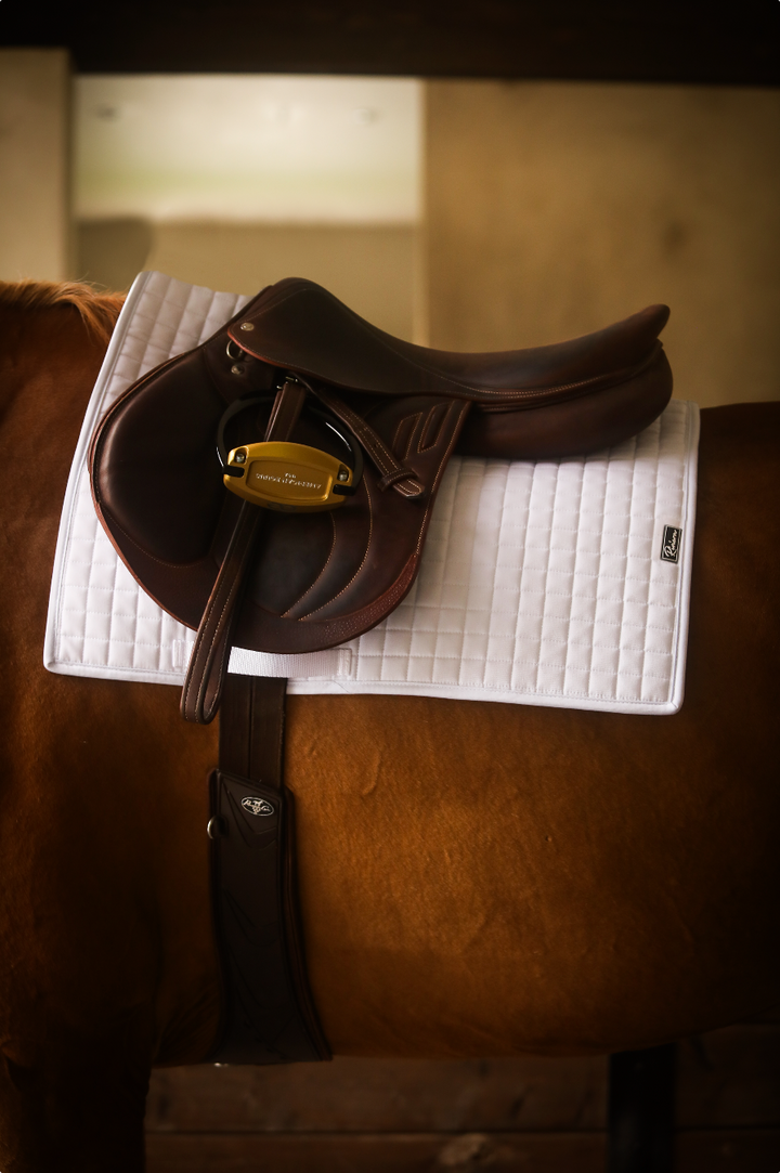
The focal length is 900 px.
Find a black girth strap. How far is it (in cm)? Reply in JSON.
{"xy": [258, 884], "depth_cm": 93.5}
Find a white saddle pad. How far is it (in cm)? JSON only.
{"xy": [476, 588], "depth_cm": 92.5}
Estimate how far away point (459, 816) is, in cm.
91.0
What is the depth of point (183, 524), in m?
0.881
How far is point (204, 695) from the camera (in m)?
0.828
